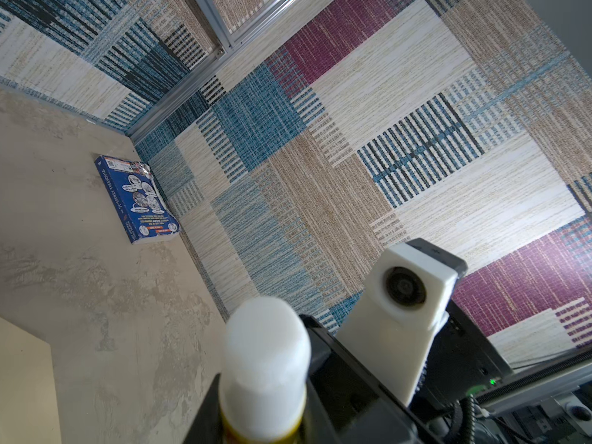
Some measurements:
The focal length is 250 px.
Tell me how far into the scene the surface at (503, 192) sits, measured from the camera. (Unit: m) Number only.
0.610
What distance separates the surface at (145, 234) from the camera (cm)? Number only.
48.0
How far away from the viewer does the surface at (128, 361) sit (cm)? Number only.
34.6
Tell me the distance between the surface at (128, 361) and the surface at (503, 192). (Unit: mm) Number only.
786
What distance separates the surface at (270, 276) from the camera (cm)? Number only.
67.7
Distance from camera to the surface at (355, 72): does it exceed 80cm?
No.
